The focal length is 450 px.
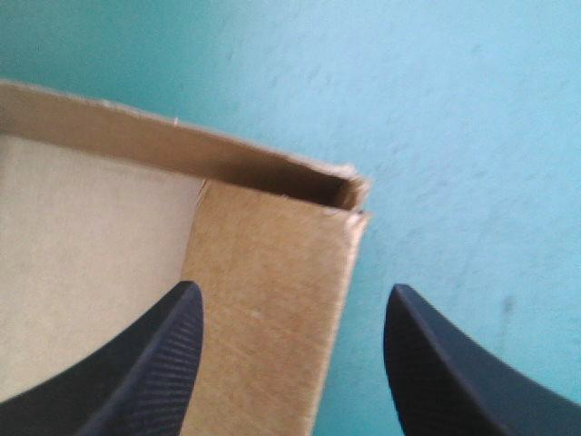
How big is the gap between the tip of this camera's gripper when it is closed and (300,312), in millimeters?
47

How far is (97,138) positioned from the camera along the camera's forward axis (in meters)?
0.227

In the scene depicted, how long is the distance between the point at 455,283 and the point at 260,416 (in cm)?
14.3

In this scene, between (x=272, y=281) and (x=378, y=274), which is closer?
(x=272, y=281)

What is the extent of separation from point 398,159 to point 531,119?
77 millimetres

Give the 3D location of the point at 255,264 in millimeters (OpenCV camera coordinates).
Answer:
(-14, 28, 184)

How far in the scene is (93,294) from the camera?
0.883 feet

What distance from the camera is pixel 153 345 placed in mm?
86

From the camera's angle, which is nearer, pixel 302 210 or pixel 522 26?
pixel 302 210

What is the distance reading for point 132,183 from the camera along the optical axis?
267 millimetres

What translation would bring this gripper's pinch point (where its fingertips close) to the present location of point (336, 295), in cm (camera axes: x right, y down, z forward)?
(1.5, 0.3, 3.7)

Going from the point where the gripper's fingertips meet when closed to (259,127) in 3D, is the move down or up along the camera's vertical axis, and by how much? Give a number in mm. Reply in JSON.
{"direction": "up", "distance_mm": 73}

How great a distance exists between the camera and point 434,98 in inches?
10.22

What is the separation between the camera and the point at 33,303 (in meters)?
0.270

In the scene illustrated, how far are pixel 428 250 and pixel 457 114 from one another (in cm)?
8.0

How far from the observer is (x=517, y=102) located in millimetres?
258

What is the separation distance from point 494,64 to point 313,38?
104 mm

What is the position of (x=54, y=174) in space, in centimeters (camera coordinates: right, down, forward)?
(-13.9, -1.3, 26.9)

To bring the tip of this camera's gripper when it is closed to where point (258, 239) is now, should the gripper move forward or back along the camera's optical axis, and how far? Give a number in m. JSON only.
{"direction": "forward", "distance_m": 0.062}

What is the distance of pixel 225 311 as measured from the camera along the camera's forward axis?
0.192 metres

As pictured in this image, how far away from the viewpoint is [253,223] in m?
0.187

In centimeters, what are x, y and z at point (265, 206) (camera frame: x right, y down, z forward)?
(-1.0, 0.4, 18.4)

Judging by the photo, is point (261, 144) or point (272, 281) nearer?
point (272, 281)

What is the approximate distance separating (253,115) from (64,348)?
0.178m

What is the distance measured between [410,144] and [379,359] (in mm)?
127
